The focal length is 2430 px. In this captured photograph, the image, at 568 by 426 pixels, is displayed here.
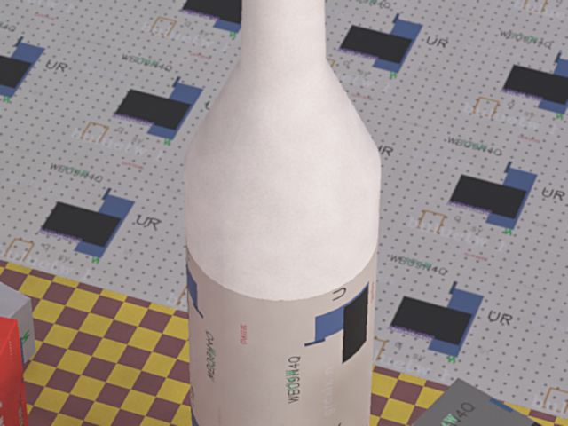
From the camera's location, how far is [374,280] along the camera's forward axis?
0.962 meters

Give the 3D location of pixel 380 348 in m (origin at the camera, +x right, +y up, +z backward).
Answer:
(0.095, -0.133, -2.387)

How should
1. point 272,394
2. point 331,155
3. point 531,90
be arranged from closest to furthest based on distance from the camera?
point 331,155
point 272,394
point 531,90

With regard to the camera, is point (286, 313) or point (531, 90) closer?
point (286, 313)

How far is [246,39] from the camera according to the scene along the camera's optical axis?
0.879 m

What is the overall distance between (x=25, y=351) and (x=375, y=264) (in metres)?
0.214

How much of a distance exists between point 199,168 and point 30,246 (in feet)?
5.205

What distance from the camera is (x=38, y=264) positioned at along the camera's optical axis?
2.468 m

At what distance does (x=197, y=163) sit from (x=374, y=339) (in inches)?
58.64

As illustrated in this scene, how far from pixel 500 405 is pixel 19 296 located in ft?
0.983

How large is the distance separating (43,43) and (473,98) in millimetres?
485

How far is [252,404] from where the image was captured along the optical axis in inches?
38.39

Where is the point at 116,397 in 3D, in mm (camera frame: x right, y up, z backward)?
(-75, -83, -1094)

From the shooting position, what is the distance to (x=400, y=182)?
2.557m

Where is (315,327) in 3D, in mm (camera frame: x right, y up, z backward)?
(12, -44, -944)

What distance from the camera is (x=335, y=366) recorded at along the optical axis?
967 millimetres

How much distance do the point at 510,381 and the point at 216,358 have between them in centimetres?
141.5

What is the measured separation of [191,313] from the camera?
974 millimetres

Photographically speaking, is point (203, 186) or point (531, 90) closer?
point (203, 186)

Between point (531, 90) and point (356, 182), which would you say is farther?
point (531, 90)

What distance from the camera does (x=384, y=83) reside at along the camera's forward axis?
2670 mm

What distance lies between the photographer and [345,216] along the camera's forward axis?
0.911 metres

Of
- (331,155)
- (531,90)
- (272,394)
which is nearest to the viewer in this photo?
(331,155)
